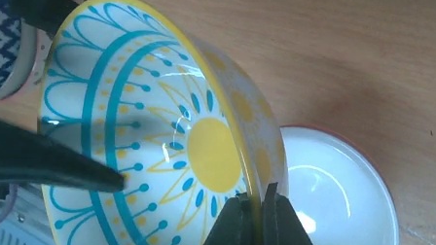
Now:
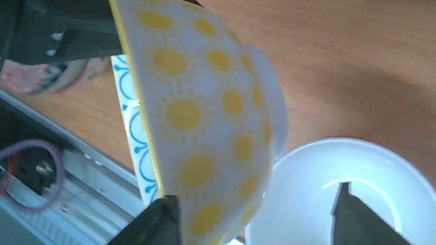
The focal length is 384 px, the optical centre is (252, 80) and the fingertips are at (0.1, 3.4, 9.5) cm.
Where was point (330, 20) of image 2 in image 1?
[275, 11]
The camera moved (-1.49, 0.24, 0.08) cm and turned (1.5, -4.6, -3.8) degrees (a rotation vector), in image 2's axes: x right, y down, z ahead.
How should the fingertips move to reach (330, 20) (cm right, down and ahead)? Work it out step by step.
Match in image 1: (275, 11)
Lens distortion: small
With the camera's turn undone = (275, 11) rotated by (-1.5, 4.6, 3.8) degrees = (310, 23)
Disparity in x = 310 - 330 = -20 px
Pixels from centre = 310 - 252 = 58 px
Depth = (focal length · move right - pixels from centre · move ahead) / disparity = (384 · (-1.49) - 58 · 0.08) / (-20) = (-572.16 - 4.64) / (-20) = -576.8 / (-20) = 28.8 cm
Right of the camera = (x - centre x) · depth / focal length = (330 - 252) · 28.8 / 384 = 5.9 cm
Down from the camera = (y - centre y) · depth / focal length = (20 - 80) · 28.8 / 384 = -4.5 cm
From the fingertips = (right, down, depth) - fingertips = (5.9, -4.5, 28.8) - (0.1, 3.4, 9.5) = (5.8, -7.9, 19.3) cm
Between the fingers? no
